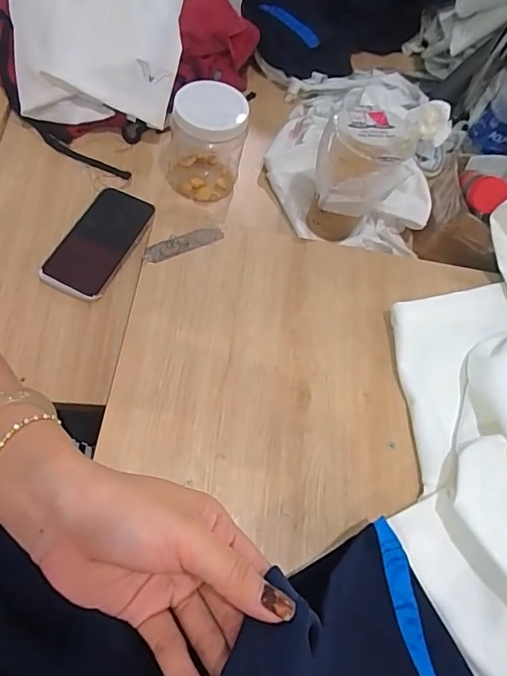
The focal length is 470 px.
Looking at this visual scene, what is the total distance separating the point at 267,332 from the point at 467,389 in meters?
0.21

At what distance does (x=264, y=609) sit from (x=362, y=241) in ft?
1.56

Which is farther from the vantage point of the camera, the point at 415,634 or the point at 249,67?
the point at 249,67

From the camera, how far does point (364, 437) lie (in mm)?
482

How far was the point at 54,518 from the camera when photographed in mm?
224

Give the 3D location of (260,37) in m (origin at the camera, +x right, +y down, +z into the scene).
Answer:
(0.008, -0.482, 0.721)

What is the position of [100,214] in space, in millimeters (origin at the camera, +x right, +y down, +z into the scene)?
(-199, -160, 578)

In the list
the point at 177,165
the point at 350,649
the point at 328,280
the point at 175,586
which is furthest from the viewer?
the point at 177,165

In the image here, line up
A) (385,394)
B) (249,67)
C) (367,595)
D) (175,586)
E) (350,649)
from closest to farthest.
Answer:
(175,586), (350,649), (367,595), (385,394), (249,67)

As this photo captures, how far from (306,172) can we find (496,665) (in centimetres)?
56.5

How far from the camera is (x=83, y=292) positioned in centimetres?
52.1

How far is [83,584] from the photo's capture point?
231mm

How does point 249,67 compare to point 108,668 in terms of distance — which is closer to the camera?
point 108,668

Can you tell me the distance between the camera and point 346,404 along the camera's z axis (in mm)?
493

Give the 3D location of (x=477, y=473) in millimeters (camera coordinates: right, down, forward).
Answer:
(195, 117, 442)

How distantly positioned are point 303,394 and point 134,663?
0.27 meters

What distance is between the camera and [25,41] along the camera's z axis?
554mm

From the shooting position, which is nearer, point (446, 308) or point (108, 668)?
point (108, 668)

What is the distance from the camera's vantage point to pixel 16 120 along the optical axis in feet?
2.03

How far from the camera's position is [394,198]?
67.9cm

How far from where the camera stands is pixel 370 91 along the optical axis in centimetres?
67.7

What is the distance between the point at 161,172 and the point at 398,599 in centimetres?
56.1

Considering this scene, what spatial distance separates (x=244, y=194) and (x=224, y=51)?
0.721ft
